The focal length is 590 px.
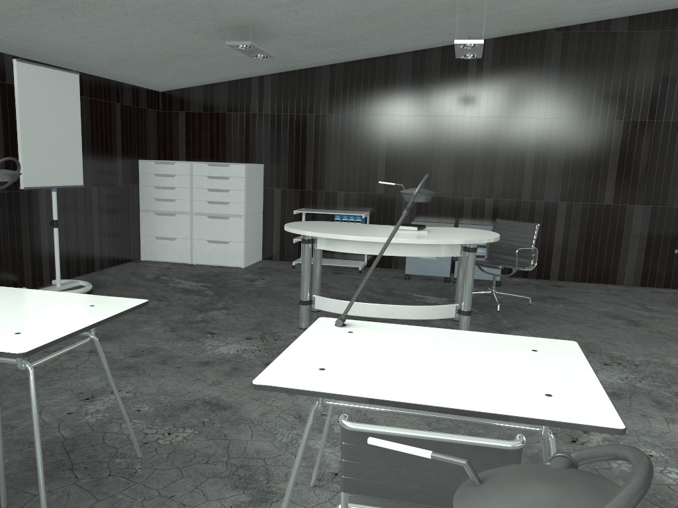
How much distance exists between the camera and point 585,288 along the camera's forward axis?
20.2 ft

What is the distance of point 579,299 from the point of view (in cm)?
565

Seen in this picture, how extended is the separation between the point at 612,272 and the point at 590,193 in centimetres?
89

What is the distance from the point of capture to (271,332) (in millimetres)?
4205

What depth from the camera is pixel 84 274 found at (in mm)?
5932

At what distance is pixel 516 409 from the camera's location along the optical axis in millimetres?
1413

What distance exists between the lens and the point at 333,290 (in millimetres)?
5637

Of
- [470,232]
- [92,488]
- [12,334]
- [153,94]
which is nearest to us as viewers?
[12,334]

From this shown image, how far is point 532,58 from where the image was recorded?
623 centimetres

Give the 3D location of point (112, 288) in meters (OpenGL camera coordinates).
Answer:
(-2.07, -0.32, -5.38)

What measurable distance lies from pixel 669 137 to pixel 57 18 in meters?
5.73

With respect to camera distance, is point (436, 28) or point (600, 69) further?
point (600, 69)

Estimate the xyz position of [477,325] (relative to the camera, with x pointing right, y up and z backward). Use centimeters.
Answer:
(108, -56, -457)

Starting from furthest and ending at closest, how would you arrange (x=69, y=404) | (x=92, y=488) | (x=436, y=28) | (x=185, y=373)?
(x=436, y=28), (x=185, y=373), (x=69, y=404), (x=92, y=488)

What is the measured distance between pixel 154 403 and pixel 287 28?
340cm

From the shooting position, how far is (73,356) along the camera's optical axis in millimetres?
3567

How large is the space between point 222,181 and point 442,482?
560cm

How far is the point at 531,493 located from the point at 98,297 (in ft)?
7.33

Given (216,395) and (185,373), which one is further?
(185,373)

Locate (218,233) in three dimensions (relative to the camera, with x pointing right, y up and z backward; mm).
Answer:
(-1362, 235, -6619)

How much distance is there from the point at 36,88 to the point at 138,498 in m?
3.63

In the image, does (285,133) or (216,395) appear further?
(285,133)

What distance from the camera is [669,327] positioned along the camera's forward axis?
4.72 m
